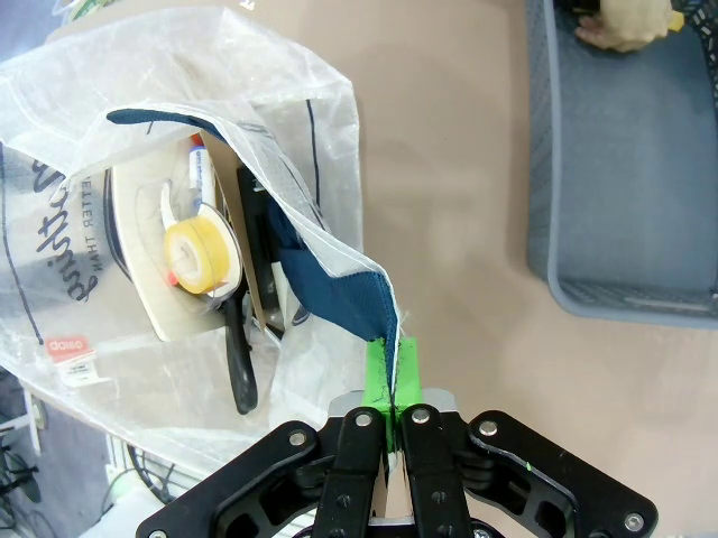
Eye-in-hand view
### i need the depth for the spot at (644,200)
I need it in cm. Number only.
31.1

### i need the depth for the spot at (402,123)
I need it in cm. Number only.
35.5

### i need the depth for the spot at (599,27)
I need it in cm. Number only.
27.0

